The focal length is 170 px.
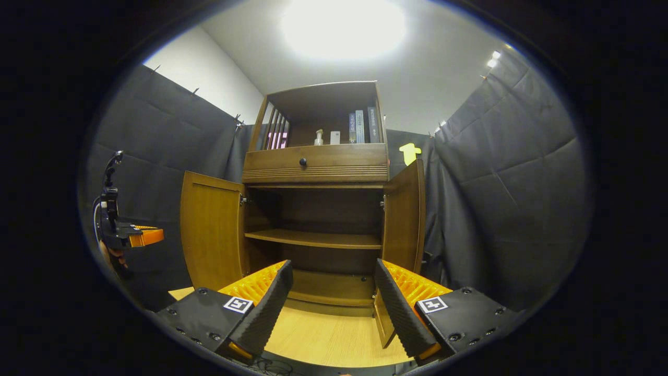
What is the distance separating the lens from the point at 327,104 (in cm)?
80.9

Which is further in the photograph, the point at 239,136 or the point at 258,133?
the point at 239,136

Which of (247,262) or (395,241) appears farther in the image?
(247,262)

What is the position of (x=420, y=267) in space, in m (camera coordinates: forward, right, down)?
(0.225, 0.141, 0.141)

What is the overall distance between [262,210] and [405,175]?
65.0 centimetres

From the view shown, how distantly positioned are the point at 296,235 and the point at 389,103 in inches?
66.12

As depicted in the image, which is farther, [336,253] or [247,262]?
[336,253]

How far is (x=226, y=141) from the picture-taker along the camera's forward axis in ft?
3.670

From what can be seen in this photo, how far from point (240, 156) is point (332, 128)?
830mm

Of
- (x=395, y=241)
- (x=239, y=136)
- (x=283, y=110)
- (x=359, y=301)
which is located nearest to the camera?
(x=395, y=241)

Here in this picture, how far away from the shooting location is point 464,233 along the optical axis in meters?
0.797

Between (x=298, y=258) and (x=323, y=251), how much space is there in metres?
0.169

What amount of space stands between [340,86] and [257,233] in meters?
0.866

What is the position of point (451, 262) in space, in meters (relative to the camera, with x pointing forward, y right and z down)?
(0.834, 0.782, 0.537)

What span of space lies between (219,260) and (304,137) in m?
0.864

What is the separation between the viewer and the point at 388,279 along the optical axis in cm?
10.8

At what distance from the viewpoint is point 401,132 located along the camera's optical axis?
1317 mm

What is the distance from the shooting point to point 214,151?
0.999 m

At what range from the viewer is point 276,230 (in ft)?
2.463

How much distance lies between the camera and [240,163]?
120.0cm

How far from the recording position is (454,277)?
766mm

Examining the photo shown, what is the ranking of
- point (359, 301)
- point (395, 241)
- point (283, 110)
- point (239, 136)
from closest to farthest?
point (395, 241)
point (359, 301)
point (283, 110)
point (239, 136)

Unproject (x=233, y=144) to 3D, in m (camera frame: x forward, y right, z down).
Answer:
(1.198, -0.873, -0.460)
